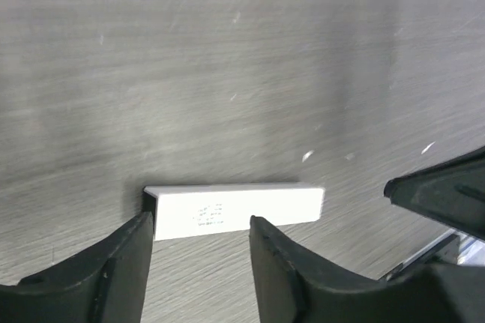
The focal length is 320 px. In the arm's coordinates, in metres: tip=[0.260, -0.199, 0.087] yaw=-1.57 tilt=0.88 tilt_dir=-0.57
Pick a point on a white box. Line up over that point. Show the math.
White box: at (195, 210)
Where the gripper would land: (149, 198)
Offset right in the picture ≈ 0.028 m
Offset up in the picture ≈ -0.010 m
Picture right, in the arm's axes = (cos(yaw), sin(yaw)) = (cos(-1.57), sin(-1.57)) = (0.001, -1.000)
Picture up, in the arm's axes = (-sin(yaw), cos(yaw)) = (1.000, 0.001)
Move = offset right × picture right + offset up × picture up = 0.028 × (0.001, -1.000) + (-0.010) × (1.000, 0.001) = (-0.010, -0.028) m
Target = tip + move = (0.260, -0.199) + (-0.010, -0.028) = (0.250, -0.227) m
Length of the move = √((-0.010)² + (-0.028)²) = 0.030 m
Lined up to begin with (within 0.02 m)? 0.030 ≥ 0.02, so no
